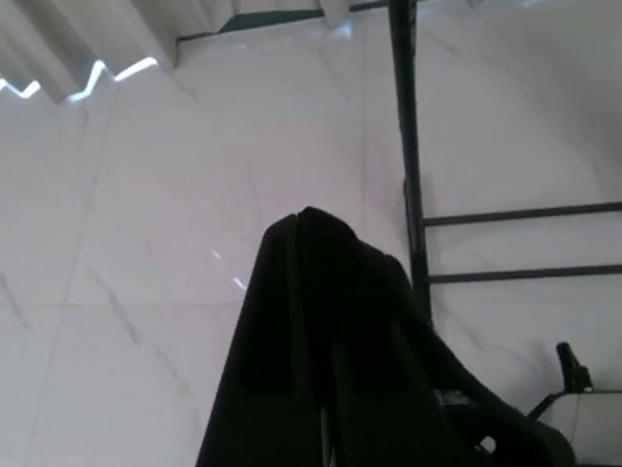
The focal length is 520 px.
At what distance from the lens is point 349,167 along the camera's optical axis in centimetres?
137.2

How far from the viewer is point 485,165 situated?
4.269 feet

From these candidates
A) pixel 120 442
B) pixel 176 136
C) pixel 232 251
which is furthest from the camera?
pixel 176 136

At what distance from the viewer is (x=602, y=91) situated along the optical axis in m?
1.331

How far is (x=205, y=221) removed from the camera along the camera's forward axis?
138.7 cm

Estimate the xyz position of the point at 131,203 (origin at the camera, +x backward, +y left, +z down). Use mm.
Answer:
(-1459, 517, -86)

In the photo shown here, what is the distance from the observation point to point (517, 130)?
1.328 metres

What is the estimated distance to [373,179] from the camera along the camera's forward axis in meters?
1.342

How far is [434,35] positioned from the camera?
150.6 centimetres

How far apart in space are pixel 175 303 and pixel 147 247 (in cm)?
19.4

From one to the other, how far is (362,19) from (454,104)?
0.420m

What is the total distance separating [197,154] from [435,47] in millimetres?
730

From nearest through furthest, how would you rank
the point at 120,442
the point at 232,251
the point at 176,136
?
1. the point at 120,442
2. the point at 232,251
3. the point at 176,136

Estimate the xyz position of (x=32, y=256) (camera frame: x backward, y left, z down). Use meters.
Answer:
(-1.449, 0.817, 0.068)

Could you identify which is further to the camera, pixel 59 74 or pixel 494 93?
pixel 59 74

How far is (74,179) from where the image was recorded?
1539 mm

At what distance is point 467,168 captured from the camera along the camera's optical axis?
1.306 metres

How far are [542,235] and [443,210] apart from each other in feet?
0.716

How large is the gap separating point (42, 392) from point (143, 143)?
2.511 ft

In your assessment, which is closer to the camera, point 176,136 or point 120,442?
point 120,442

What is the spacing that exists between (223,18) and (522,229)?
1098mm

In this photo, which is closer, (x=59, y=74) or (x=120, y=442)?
(x=120, y=442)

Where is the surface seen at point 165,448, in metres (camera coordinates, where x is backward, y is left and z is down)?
(-1.142, 0.331, 0.491)
